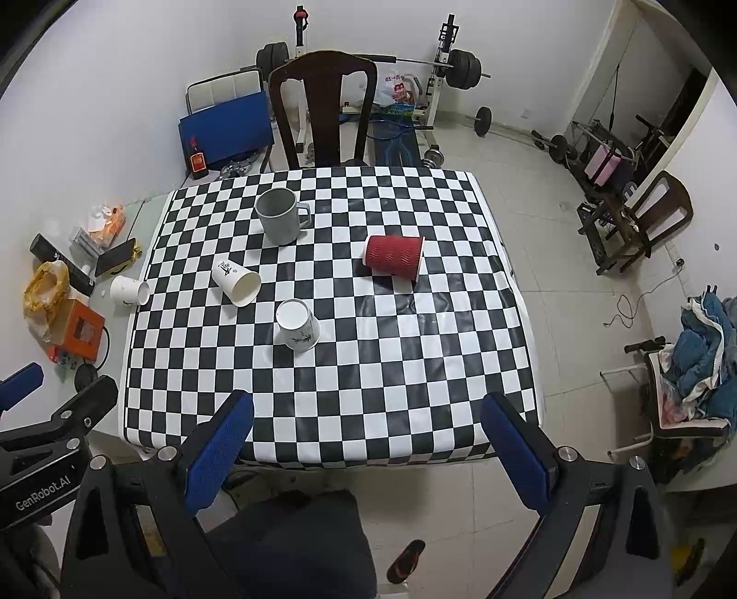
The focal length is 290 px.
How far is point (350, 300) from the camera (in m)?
0.52
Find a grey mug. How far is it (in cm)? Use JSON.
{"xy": [281, 215], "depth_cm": 47.6}
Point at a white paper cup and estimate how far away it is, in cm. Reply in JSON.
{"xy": [236, 279], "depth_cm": 44.8}
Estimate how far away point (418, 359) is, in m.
0.48
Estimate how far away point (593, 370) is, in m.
1.19
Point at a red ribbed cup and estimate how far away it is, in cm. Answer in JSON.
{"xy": [394, 256], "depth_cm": 48.9}
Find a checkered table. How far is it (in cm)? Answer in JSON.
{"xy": [414, 404], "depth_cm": 44.8}
